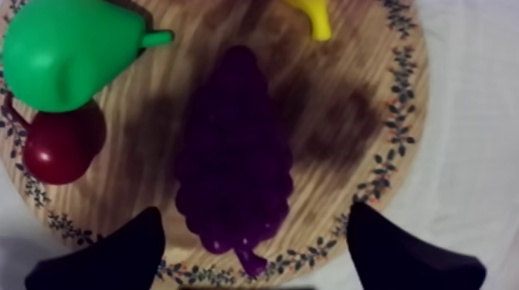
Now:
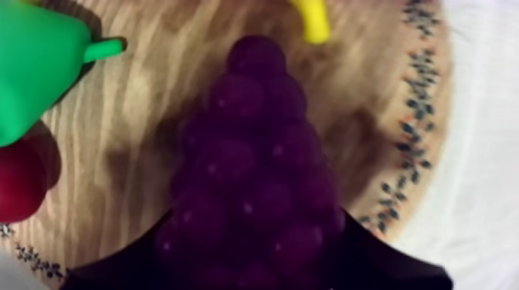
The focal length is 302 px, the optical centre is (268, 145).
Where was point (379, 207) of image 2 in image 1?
[373, 175]
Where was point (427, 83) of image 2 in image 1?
[407, 73]
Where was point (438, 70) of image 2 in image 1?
[416, 63]
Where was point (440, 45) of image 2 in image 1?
[416, 43]
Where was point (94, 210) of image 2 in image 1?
[132, 176]
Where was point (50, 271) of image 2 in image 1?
[81, 238]
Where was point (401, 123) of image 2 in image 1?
[387, 105]
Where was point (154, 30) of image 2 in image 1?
[197, 26]
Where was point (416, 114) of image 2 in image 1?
[400, 98]
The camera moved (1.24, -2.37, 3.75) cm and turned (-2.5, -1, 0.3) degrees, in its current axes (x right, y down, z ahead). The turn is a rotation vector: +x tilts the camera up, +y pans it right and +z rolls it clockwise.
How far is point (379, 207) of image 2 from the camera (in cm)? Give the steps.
In image 1: (373, 175)
Lens distortion: too large to triangulate
Depth by eye ≈ 16.2 cm
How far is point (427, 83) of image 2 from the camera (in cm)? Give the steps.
In image 1: (407, 73)
Lens distortion: too large to triangulate
Depth by eye ≈ 13.8 cm
